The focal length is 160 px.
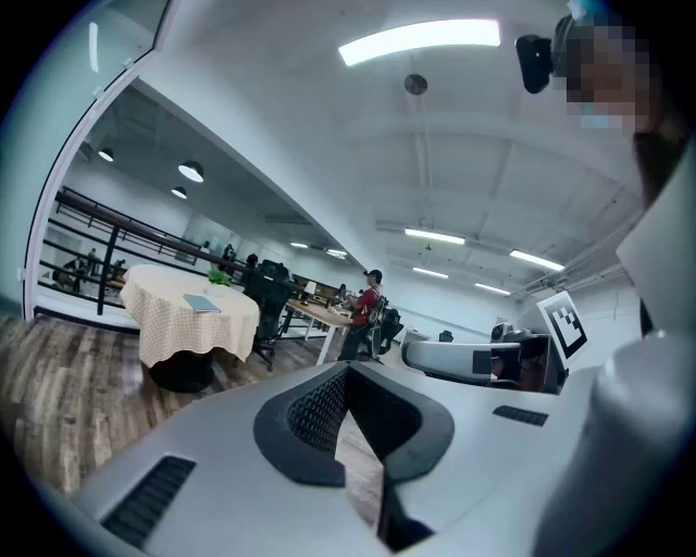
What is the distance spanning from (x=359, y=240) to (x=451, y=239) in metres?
2.213

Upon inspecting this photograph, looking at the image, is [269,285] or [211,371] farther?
[269,285]

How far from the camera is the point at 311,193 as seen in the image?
8.167 ft

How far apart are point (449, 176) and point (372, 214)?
2.330m

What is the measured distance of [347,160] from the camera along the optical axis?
2913mm

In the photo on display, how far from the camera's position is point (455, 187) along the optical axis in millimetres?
2605

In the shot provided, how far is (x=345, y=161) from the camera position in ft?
9.476

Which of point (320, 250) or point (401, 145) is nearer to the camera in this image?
point (401, 145)

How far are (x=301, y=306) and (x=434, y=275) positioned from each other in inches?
206.19

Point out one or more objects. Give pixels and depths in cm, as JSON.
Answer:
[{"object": "notebook", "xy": [202, 305], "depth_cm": 72.8}]

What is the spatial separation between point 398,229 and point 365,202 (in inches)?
47.22

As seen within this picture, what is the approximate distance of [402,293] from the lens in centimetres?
609.1

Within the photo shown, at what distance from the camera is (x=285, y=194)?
2.128 meters

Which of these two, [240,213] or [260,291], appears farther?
[240,213]

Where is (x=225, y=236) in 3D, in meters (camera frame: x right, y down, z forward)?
(-5.064, -1.809, 5.862)

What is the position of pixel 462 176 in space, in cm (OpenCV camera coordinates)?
(207.8, -185.2, 230.6)

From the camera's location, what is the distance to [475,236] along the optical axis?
3518 millimetres

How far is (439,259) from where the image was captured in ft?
17.141
